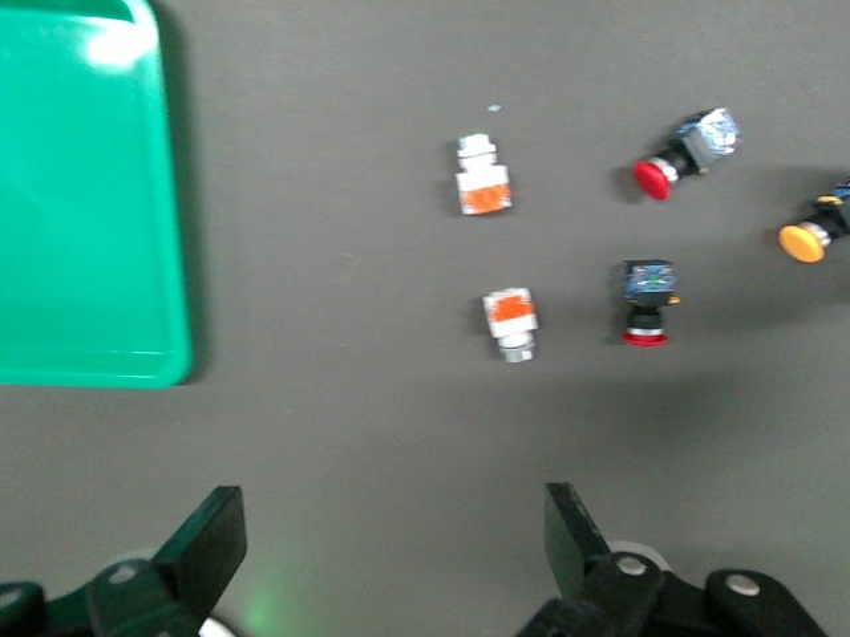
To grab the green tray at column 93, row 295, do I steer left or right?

Measured against the claw, the green tray at column 93, row 295 lies left.

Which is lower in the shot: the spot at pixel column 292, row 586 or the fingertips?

The spot at pixel column 292, row 586 is lower in the shot.

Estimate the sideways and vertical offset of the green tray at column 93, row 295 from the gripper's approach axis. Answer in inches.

The sideways and vertical offset from the gripper's axis to the green tray at column 93, row 295 is 11.7in left and 2.4in up.

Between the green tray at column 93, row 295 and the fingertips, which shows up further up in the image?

The green tray at column 93, row 295 is further up in the image.

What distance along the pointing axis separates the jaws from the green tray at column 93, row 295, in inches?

The green tray at column 93, row 295 lies ahead of the gripper tips, along the gripper axis, by 12.2in.

